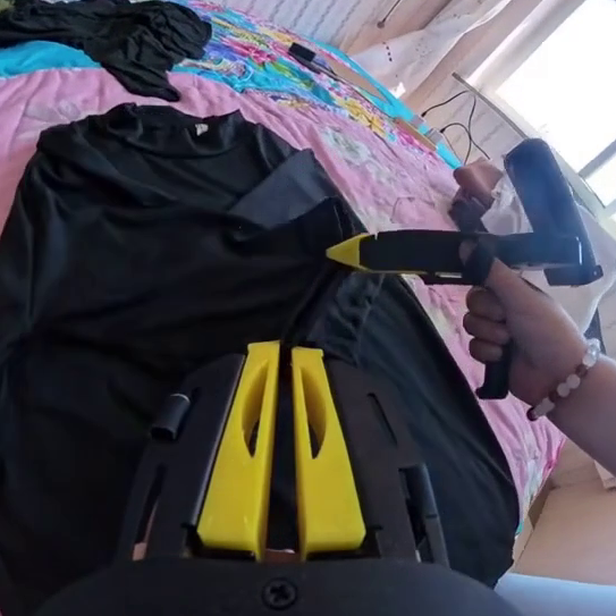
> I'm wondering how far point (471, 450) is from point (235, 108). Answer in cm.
64.7 cm
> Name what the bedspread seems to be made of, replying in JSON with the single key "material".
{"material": "fabric"}
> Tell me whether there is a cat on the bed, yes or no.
No, there's no cat.
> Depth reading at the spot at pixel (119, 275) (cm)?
24.3 cm
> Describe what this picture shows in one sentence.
A person wearing a beaded bracelet holds a black gripper with a yellow tip over a black shirt laid out on a bed with a colorful floral cover, while another gripper with yellow jaws points at the shirt from the bottom of the view.
